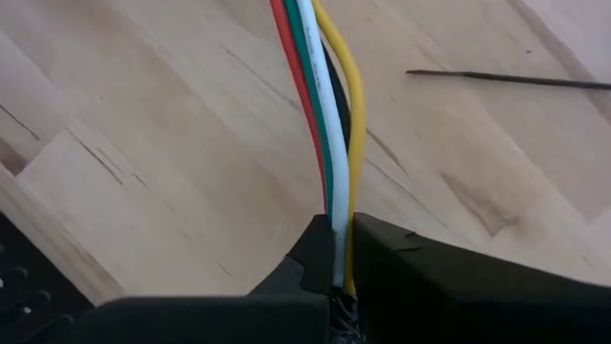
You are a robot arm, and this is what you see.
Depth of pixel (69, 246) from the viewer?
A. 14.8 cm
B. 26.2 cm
A. 14.8 cm
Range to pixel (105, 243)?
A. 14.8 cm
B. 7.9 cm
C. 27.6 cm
A. 14.8 cm
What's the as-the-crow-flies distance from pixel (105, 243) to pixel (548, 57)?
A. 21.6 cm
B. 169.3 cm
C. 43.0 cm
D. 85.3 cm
A. 21.6 cm
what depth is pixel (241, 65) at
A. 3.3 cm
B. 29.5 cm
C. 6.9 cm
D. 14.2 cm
D. 14.2 cm
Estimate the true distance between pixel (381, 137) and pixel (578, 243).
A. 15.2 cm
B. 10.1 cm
B. 10.1 cm
